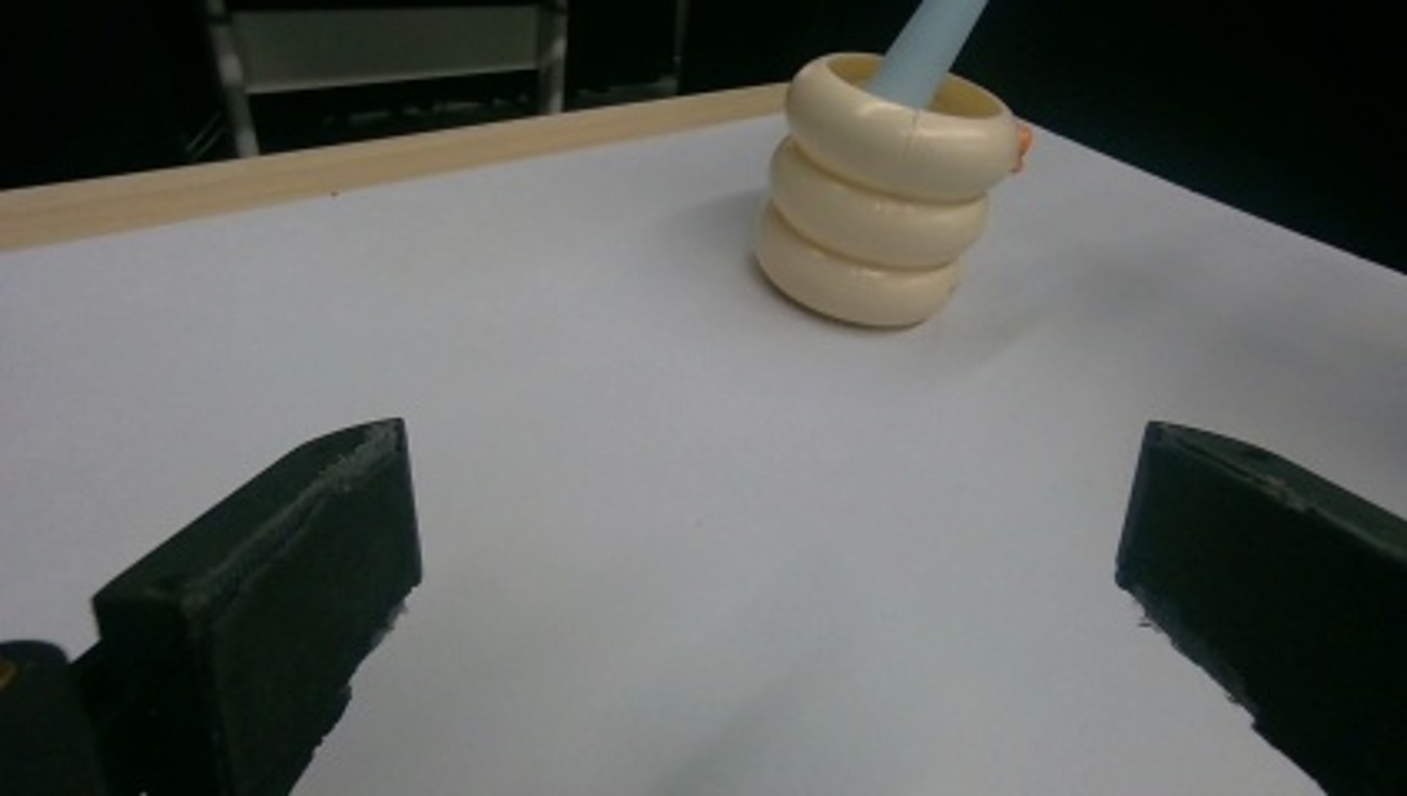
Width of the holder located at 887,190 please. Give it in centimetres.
around 9.7 cm
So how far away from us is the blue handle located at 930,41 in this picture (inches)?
around 11.8 in
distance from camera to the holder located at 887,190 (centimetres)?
around 29.5 cm
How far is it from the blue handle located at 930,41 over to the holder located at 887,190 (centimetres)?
around 6.7 cm
